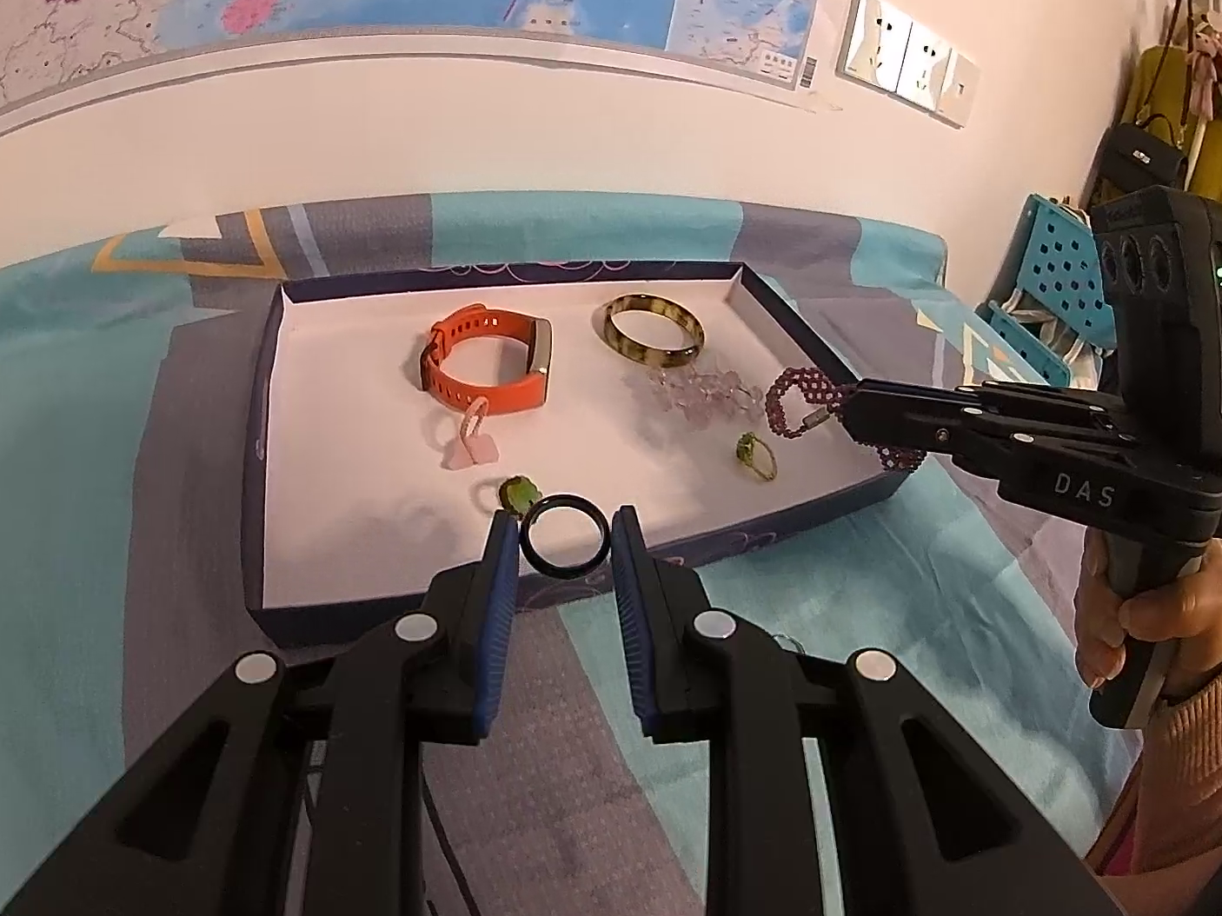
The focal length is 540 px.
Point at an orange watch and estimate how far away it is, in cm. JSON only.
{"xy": [471, 321], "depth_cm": 27.5}
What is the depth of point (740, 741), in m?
0.054
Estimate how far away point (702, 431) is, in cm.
26.0
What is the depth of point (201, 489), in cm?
18.6
